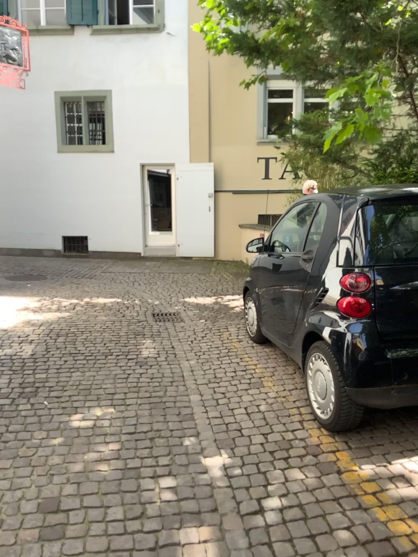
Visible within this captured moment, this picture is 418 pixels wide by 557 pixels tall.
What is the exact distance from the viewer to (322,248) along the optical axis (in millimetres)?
3135

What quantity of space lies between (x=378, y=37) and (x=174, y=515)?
419 centimetres

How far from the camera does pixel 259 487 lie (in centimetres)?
236

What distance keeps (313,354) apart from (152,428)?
1.18 meters

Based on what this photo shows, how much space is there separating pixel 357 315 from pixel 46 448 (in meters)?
1.98

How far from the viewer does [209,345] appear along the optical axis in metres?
4.64

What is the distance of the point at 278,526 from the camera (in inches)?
81.7

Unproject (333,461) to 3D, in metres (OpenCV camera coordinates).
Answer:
(0.69, 1.03, 2.56)

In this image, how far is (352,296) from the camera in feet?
8.90

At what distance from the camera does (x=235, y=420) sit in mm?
3104

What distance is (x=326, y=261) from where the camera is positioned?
308 centimetres

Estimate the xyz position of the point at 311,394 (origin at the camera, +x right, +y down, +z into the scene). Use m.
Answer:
(0.68, 0.79, 3.08)

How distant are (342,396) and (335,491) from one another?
23.1 inches

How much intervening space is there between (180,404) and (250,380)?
705mm

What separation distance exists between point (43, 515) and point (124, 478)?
1.45 feet

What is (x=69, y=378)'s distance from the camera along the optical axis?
3.74 m

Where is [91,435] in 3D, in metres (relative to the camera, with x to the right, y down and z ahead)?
(-0.74, 0.99, 2.85)

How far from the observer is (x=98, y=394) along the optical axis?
347 cm
